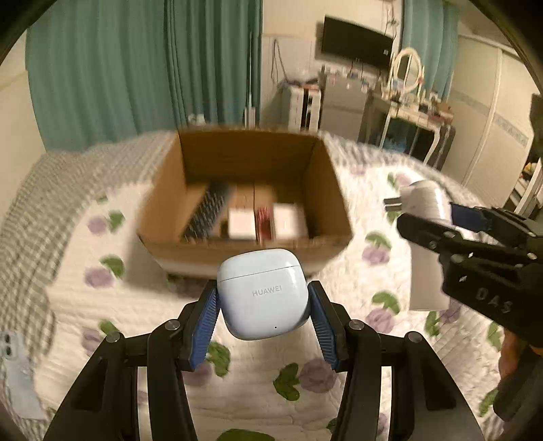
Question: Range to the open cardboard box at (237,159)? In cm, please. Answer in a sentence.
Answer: The distance from the camera to the open cardboard box at (237,159) is 32.5 centimetres.

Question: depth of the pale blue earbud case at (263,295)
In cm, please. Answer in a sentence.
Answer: The pale blue earbud case at (263,295) appears at a camera distance of 9.3 centimetres.

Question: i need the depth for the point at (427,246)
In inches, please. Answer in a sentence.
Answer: The range from the camera to the point at (427,246) is 3.9 inches.

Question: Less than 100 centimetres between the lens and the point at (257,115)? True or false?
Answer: false

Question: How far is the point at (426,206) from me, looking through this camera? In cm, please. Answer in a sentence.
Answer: The point at (426,206) appears at a camera distance of 11.8 centimetres.

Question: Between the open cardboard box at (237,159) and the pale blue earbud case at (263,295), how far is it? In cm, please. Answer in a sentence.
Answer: The Euclidean distance from the pale blue earbud case at (263,295) to the open cardboard box at (237,159) measures 27.8 centimetres.

